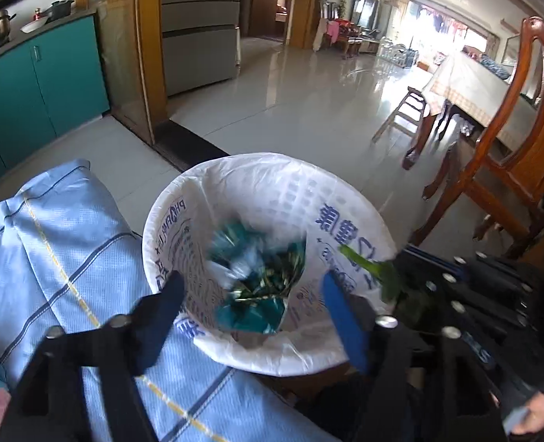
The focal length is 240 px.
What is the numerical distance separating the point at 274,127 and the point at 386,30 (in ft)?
18.410

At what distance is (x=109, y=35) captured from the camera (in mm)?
774

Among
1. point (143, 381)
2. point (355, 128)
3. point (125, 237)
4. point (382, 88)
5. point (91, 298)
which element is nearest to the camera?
point (143, 381)

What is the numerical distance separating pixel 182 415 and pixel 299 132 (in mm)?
1425

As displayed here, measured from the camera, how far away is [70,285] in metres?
0.164

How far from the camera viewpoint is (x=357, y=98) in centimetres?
197.1

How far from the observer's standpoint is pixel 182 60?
1.297 metres

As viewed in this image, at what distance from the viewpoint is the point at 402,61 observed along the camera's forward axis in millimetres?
3800

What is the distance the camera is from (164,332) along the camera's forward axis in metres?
0.079

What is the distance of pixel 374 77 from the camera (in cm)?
273.6

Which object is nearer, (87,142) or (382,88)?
(87,142)

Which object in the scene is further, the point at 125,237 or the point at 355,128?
the point at 355,128

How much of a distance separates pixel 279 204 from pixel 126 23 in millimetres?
1089

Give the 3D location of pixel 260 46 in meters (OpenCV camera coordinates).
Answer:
(-0.118, -2.639, 2.975)

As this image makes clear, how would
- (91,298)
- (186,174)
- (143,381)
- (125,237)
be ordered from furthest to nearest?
1. (186,174)
2. (125,237)
3. (91,298)
4. (143,381)

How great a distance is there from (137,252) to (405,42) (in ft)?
21.462

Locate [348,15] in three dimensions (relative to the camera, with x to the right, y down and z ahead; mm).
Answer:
(1588, -3895, 3196)

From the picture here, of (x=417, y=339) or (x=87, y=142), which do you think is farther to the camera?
(x=87, y=142)

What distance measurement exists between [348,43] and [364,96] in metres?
2.013

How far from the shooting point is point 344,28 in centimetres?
287.6

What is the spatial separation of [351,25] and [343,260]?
15.089 feet

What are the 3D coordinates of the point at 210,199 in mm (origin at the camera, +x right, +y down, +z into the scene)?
(-85, -29, 325)

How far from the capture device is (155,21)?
2.480ft
